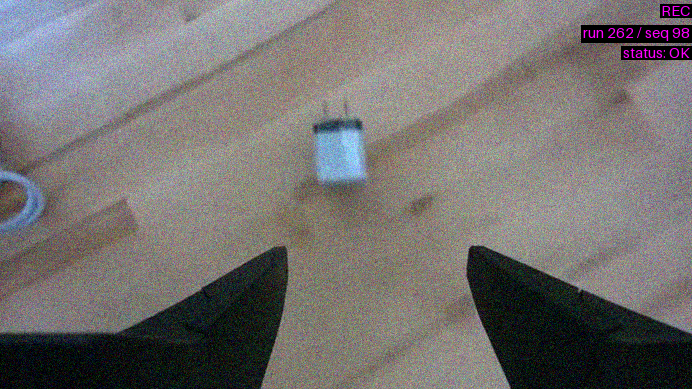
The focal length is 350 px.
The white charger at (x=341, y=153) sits 189 millimeters from the camera.
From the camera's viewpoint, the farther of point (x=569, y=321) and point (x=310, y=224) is point (x=310, y=224).
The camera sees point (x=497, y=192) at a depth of 215 millimeters.
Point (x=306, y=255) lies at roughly 210 millimeters from the camera.
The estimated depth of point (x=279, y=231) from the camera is 211 millimeters.
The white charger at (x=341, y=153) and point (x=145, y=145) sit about 124 millimeters from each other.
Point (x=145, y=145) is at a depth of 215 millimeters.
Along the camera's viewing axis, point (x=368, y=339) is 204 millimeters out.
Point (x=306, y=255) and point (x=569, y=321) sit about 160 millimeters from each other.
